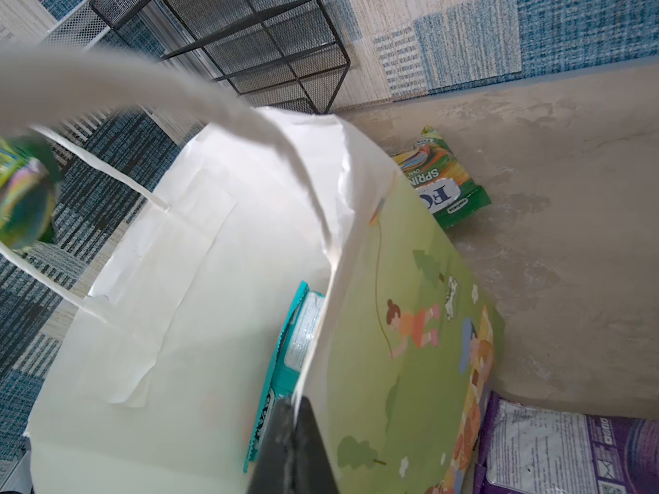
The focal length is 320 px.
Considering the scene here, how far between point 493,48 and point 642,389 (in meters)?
0.421

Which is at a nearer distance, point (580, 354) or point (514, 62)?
point (580, 354)

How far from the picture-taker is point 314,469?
0.227 ft

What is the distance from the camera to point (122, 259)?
202 mm

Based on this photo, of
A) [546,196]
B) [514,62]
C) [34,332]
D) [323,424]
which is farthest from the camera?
[34,332]

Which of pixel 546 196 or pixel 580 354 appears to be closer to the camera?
pixel 580 354

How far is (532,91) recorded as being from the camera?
1.482 feet

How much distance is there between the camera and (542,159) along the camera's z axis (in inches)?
15.53

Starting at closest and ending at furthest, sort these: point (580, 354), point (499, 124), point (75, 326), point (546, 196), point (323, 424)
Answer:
point (323, 424) < point (75, 326) < point (580, 354) < point (546, 196) < point (499, 124)

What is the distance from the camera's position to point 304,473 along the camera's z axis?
0.068 m

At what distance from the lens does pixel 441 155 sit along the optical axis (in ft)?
1.344

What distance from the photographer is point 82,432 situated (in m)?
0.182

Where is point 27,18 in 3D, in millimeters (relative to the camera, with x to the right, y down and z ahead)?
(-532, -378, 496)

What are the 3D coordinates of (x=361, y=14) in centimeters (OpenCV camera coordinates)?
(4.7, -34.6, 51.2)

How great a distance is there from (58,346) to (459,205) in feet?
2.494

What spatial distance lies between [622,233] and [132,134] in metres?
0.800

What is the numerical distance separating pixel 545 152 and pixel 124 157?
740mm

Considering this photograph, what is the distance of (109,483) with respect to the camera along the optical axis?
0.185m

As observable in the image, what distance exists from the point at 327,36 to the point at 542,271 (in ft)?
1.502

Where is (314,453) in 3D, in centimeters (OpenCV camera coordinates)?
(-0.4, 4.2, 7.3)

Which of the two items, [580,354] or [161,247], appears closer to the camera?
[161,247]

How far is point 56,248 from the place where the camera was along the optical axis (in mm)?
576
